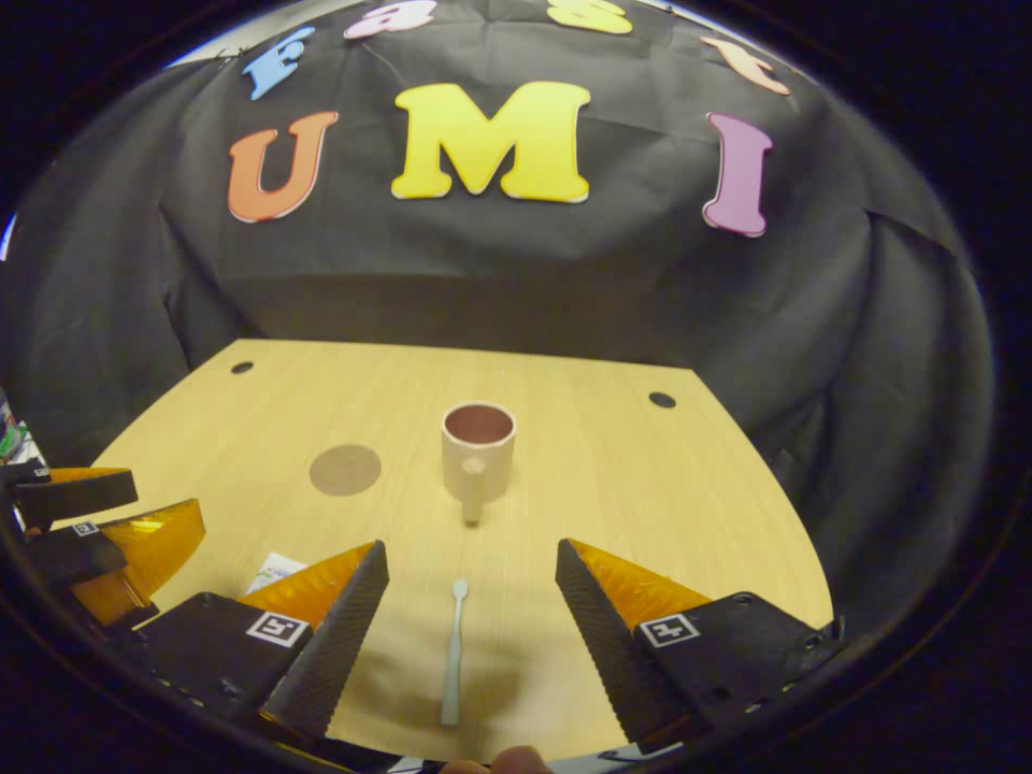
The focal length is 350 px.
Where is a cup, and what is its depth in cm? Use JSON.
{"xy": [478, 423], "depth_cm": 40.0}
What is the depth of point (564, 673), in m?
0.213
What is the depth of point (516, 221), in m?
0.510
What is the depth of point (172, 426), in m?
0.480
